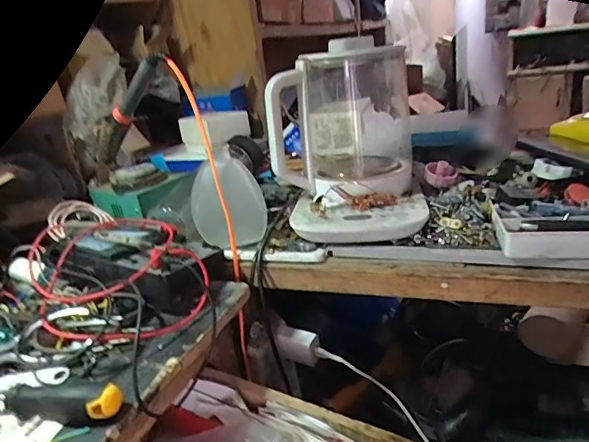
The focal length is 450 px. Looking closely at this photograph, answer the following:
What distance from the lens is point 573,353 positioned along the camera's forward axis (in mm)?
730

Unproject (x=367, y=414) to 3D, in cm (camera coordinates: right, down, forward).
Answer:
(12.3, 32.5, 76.0)

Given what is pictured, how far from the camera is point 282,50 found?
3.651 feet

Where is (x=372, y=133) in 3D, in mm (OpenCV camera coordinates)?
(117, -133, 682)

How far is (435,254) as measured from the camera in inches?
19.42

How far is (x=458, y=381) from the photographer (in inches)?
28.85

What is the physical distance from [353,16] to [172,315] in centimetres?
124.1

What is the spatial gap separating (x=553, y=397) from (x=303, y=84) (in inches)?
22.59

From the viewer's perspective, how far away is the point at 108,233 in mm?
524

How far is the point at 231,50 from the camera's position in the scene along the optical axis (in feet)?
3.304

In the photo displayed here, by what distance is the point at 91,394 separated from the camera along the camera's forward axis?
359mm

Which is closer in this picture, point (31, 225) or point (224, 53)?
point (31, 225)

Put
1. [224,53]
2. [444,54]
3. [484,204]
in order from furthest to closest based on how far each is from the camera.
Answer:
[444,54]
[224,53]
[484,204]

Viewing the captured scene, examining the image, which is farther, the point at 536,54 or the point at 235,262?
the point at 536,54

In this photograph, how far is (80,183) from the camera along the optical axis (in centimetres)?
73.1

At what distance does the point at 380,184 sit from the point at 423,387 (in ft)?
1.302

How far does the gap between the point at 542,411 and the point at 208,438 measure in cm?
50.6

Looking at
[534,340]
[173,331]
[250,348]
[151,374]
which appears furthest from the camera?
[534,340]

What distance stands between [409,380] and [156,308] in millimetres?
477

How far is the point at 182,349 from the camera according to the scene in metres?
0.432

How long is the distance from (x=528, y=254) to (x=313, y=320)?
0.435 m

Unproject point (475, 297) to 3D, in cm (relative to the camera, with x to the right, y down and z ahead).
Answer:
(18.6, 7.9, 46.5)

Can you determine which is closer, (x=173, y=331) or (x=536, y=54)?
(x=173, y=331)
